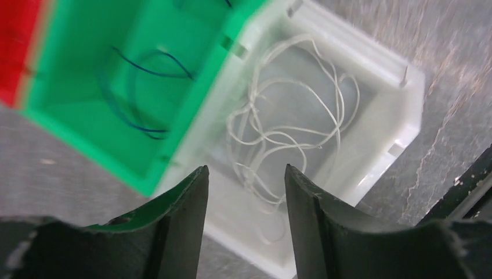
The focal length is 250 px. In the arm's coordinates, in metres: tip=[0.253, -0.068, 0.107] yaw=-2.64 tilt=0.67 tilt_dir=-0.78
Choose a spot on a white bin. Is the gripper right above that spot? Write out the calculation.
White bin: at (382, 132)
Going straight down, the gripper lands at: (268, 138)
Gap right in the picture ≈ 0.084 m
Gap up in the picture ≈ 0.020 m
Picture right, in the arm's axes = (cos(yaw), sin(yaw)) = (cos(-2.64), sin(-2.64)) = (-0.877, -0.481)
Picture up, in the arm's axes = (-sin(yaw), cos(yaw)) = (0.481, -0.877)
Move = gap right × picture right + gap up × picture up = 0.084 × (-0.877, -0.481) + 0.020 × (0.481, -0.877) = (-0.064, -0.058) m
Goal = tip + move = (0.253, -0.068) + (-0.064, -0.058) = (0.189, -0.126) m
Distance to move = √((-0.064)² + (-0.058)²) = 0.086 m
Lined up (within 0.02 m)? 0.086 ≥ 0.02, so no
